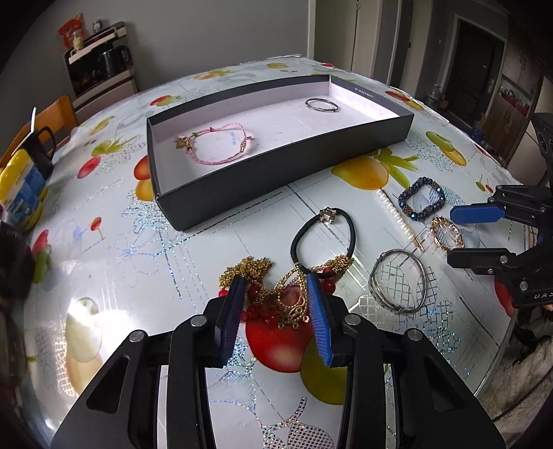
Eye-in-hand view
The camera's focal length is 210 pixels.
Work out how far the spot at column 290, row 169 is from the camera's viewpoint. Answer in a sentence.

The range from the camera to the spot at column 290, row 169 is 16.5 cm.

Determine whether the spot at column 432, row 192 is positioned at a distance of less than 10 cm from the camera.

Nope.

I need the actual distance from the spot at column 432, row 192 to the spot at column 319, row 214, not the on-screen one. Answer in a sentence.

The spot at column 432, row 192 and the spot at column 319, row 214 sit about 13.2 cm from each other.

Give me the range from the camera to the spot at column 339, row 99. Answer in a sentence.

Along the camera's viewing axis, the spot at column 339, row 99 is 29.5 cm out.

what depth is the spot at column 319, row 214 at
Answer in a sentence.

By my estimate, the spot at column 319, row 214 is 15.7 cm from the camera.

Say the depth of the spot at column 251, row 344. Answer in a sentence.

In camera coordinates, the spot at column 251, row 344 has a depth of 10.7 cm.

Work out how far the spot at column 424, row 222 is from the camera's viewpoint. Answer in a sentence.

The distance from the camera to the spot at column 424, row 222 comes out to 15.3 cm.

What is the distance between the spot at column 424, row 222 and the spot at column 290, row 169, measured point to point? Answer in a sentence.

The segment joining the spot at column 424, row 222 and the spot at column 290, row 169 has a length of 12.4 cm.

